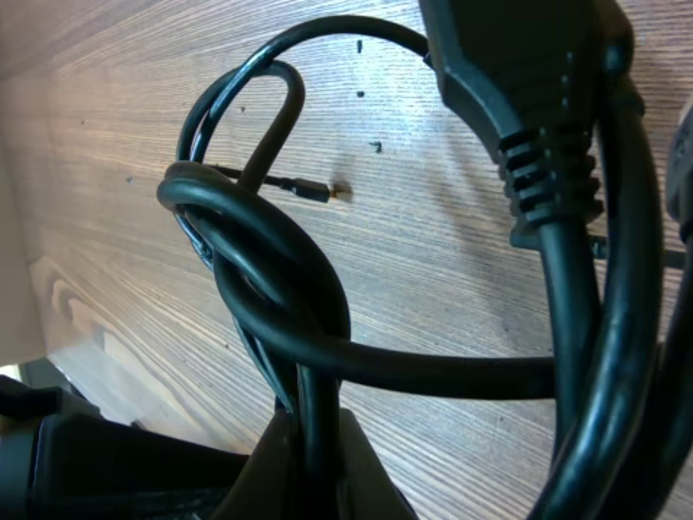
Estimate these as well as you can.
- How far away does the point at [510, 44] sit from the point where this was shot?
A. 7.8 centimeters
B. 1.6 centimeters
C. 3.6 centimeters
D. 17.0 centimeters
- A. 7.8 centimeters
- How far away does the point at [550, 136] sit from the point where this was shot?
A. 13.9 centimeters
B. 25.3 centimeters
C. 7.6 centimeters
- C. 7.6 centimeters
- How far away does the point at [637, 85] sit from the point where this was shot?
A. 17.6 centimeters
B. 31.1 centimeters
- A. 17.6 centimeters
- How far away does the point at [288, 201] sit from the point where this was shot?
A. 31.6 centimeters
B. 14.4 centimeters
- A. 31.6 centimeters
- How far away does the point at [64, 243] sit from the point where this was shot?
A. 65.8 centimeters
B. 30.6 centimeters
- A. 65.8 centimeters
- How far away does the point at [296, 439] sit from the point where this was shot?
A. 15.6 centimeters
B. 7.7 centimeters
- B. 7.7 centimeters
